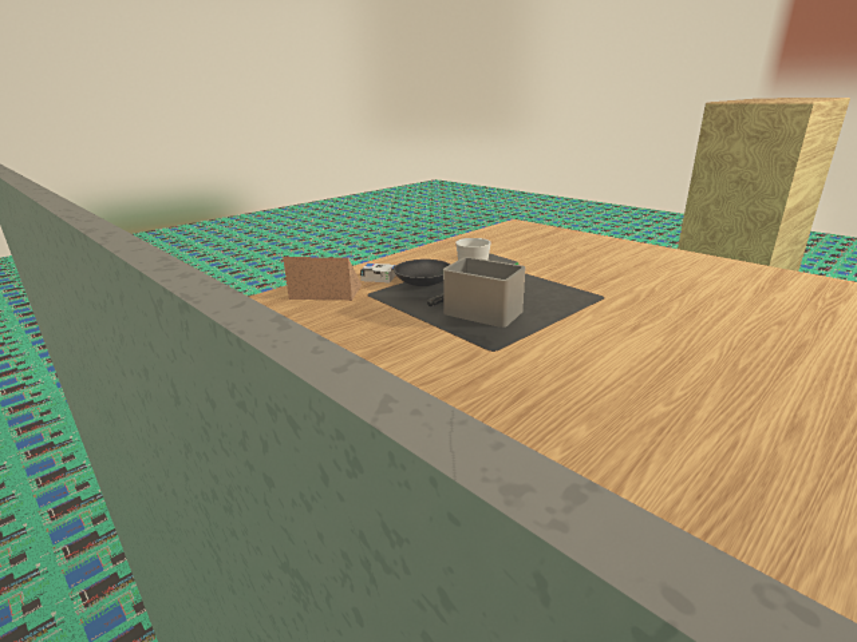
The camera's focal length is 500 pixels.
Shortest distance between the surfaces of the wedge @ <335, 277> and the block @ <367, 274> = 0.9 in
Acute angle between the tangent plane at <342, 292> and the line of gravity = 0 degrees
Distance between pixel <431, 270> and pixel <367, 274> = 5.6 in
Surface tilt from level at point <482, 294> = 90 degrees
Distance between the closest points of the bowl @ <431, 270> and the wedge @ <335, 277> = 2.9 in
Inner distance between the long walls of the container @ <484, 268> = 3.1 in
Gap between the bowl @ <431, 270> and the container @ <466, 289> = 2.7 in
